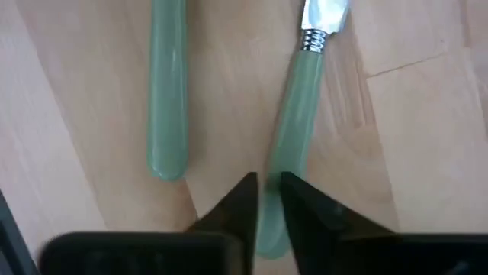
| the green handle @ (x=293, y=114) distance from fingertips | 1.3 inches. |
